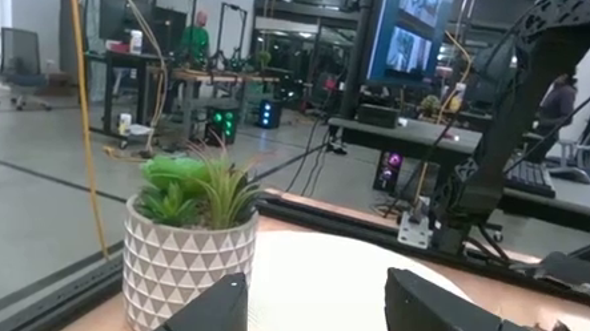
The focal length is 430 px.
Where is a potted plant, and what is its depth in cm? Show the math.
Pixel: (191, 223)
Opposite edges: (126, 240), (253, 245)
Size in the image = sqrt((253 - 126)^2 + (245 - 240)^2) = 127 px
Physical size ≈ 12.0 cm
Distance = focal length * physical size / size in the image = 430 * 12.0 / 127 = 40.6 cm
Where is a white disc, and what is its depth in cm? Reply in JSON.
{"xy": [320, 273], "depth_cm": 61.9}
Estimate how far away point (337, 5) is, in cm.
501.1
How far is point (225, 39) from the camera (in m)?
5.378
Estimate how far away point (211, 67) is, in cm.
502.9
